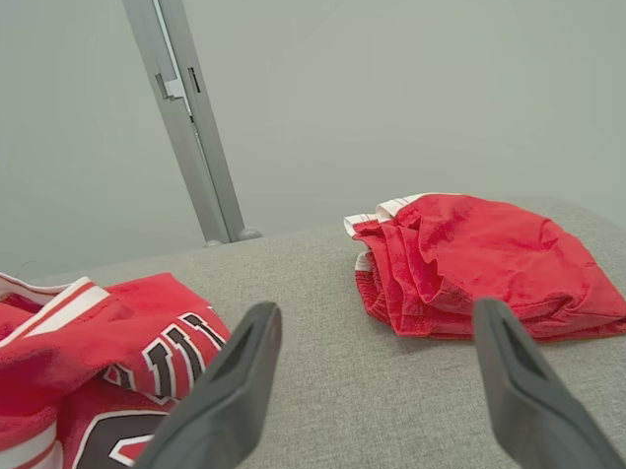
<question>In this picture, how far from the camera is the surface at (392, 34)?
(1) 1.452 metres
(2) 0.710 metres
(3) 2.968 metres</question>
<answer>2</answer>
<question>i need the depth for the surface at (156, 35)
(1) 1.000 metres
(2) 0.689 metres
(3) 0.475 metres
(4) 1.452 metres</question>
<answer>2</answer>
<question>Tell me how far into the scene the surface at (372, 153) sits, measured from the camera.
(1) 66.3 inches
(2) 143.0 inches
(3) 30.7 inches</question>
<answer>3</answer>
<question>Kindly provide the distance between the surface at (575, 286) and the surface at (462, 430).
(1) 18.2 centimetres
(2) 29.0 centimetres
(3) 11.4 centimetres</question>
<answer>3</answer>
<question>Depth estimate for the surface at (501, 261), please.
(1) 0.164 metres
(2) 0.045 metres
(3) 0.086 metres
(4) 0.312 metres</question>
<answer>4</answer>
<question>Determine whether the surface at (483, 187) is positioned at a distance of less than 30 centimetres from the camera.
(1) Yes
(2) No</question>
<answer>2</answer>
